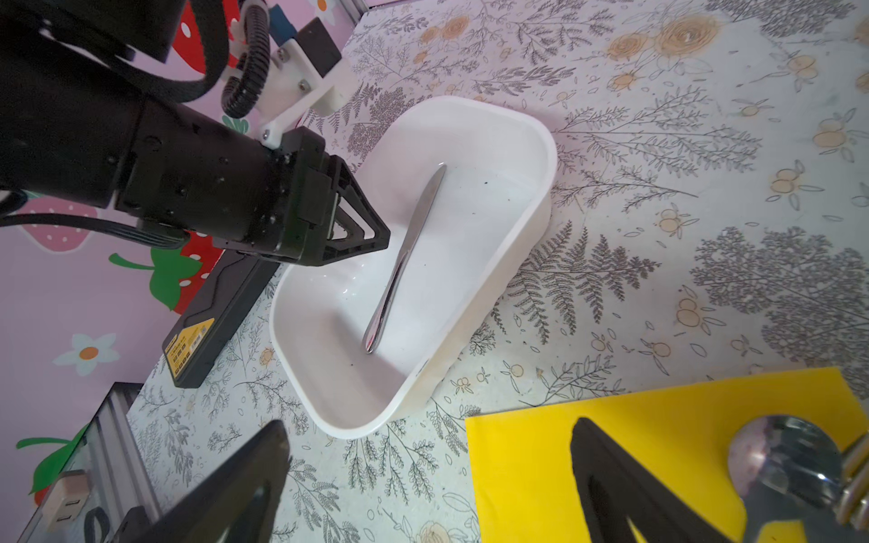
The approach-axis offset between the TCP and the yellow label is 24.3cm.
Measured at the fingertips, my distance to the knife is 21.6cm.
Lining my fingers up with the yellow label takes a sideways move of 27.8cm left.
